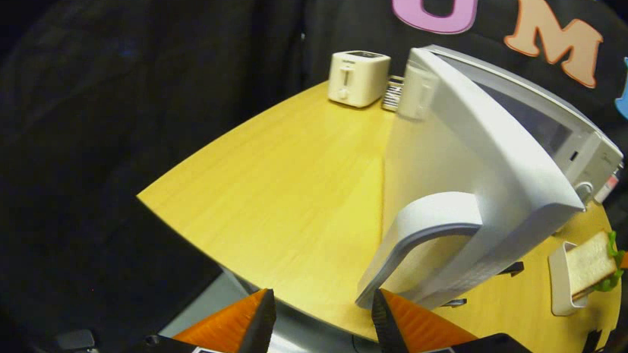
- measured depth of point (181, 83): 0.517 meters
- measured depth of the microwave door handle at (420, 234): 0.102 meters
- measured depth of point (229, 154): 0.435 meters
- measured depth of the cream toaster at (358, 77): 0.555 meters
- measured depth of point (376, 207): 0.357 meters
